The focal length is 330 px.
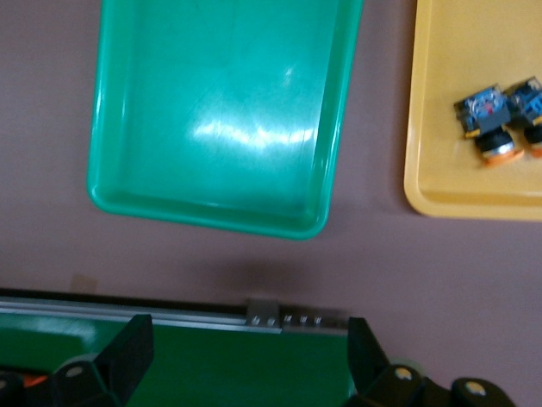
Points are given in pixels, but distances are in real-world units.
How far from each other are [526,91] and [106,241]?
468mm

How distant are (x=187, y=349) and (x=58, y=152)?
25.4 centimetres

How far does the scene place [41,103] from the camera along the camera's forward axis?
0.361m

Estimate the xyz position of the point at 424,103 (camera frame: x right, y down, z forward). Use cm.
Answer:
(16.5, -10.7, 35.5)

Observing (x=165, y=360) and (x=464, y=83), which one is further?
(x=464, y=83)

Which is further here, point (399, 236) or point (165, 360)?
point (399, 236)

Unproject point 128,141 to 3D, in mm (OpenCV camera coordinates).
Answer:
(-155, -67, 363)

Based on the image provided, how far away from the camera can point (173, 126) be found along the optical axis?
361 millimetres

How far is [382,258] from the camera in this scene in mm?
375

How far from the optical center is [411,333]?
38.4 cm

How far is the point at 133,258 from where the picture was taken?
379 mm

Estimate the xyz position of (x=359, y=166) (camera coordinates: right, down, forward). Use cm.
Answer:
(9.7, -4.0, 36.4)

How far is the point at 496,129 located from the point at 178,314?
374 mm

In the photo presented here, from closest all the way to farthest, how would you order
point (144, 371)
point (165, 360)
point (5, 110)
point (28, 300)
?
point (144, 371)
point (165, 360)
point (28, 300)
point (5, 110)

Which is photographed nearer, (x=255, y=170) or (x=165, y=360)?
(x=165, y=360)

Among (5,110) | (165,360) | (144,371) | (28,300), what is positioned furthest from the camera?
(5,110)

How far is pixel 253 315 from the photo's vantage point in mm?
340

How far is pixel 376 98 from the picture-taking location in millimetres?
355

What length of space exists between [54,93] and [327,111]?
29.4cm

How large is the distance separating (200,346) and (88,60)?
1.040 ft

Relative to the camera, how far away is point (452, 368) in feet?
1.272

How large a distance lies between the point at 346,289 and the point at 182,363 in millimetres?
190

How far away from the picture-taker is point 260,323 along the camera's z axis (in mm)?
323
